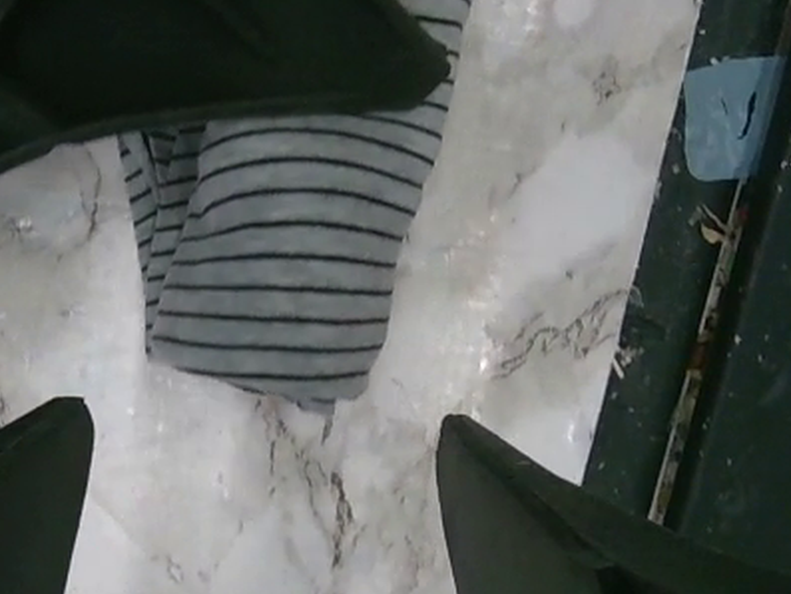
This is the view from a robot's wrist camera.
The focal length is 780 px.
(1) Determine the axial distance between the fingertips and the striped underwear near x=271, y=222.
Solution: 1.4in
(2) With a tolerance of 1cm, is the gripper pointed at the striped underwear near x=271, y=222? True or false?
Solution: false
